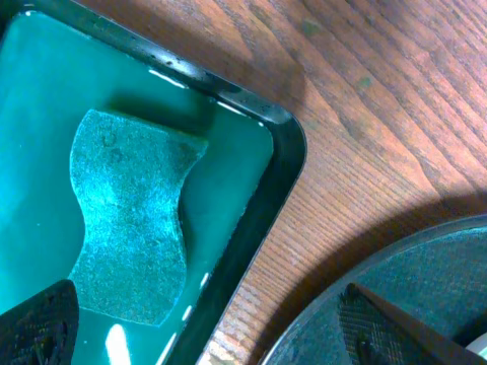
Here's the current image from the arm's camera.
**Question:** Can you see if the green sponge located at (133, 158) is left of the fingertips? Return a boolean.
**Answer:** true

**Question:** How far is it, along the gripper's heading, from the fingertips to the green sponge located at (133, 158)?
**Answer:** Roughly 93 mm ahead of the tips.

